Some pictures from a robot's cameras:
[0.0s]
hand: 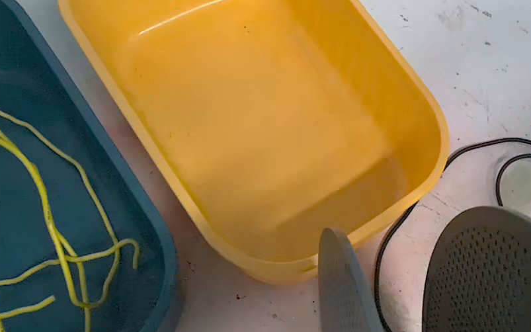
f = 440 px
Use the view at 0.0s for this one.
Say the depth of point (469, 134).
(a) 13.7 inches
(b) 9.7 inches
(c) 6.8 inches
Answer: a
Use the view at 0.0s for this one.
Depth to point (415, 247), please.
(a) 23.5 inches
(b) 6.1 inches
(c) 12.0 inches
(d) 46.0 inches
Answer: c
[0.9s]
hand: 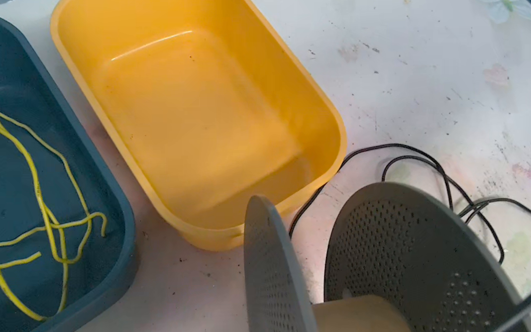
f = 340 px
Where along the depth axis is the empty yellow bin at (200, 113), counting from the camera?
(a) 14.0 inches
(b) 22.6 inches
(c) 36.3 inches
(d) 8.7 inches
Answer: a
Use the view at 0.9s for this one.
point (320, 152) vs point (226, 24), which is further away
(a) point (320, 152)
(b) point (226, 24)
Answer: b
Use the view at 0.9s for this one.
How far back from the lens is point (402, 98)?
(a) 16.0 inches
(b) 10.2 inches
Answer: a
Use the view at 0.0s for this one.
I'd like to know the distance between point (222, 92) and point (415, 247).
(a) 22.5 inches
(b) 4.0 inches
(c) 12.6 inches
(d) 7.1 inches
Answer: d
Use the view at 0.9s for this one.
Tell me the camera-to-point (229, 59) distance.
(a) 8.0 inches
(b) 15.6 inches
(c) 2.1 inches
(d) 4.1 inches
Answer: b
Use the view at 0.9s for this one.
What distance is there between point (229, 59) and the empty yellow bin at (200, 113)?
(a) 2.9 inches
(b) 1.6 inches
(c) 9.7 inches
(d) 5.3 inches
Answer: a
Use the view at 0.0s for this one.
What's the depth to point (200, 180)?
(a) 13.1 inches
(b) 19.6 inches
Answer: a
